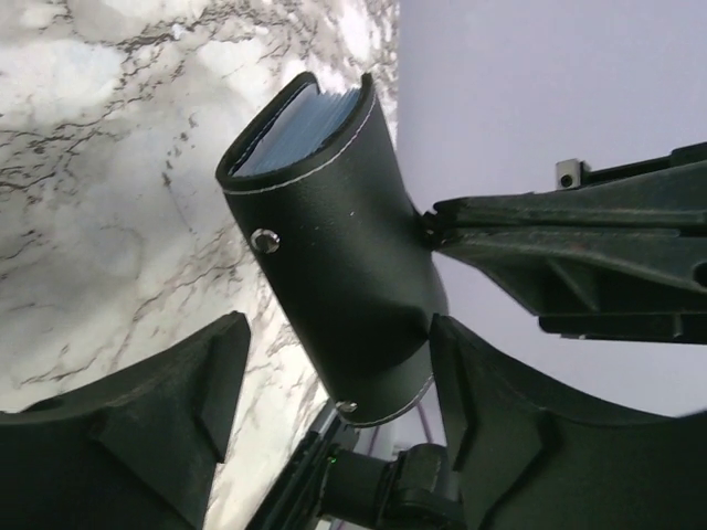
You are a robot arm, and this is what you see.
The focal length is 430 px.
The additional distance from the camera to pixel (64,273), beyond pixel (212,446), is 0.039 m.
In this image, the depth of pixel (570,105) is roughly 0.495 m.
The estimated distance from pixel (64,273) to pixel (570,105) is 0.525 m.
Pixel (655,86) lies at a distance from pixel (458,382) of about 0.509 m.
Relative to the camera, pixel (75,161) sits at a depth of 0.153 m.
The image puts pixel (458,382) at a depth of 0.115 m.
